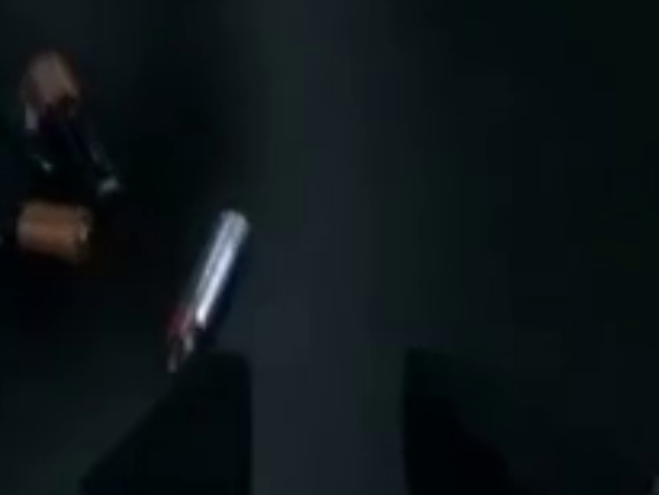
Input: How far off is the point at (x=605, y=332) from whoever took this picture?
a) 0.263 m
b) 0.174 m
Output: a)
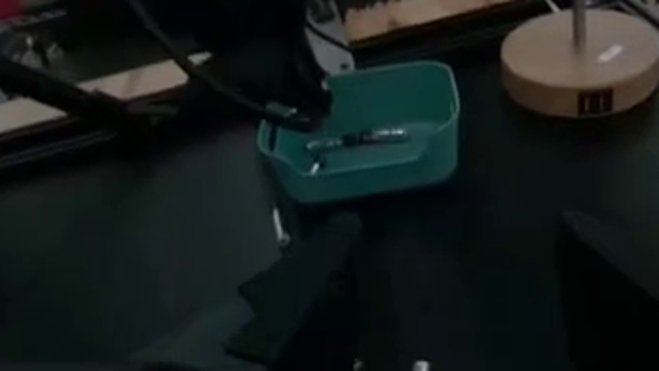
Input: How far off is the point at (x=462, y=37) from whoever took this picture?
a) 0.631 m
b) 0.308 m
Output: a)
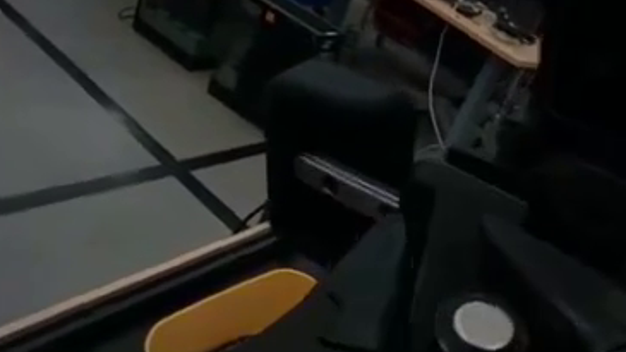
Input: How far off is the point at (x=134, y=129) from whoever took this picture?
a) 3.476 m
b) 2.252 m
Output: b)
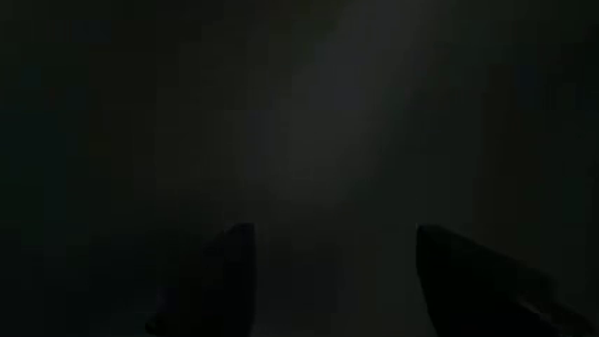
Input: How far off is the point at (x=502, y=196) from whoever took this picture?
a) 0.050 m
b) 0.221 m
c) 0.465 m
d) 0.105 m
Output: b)
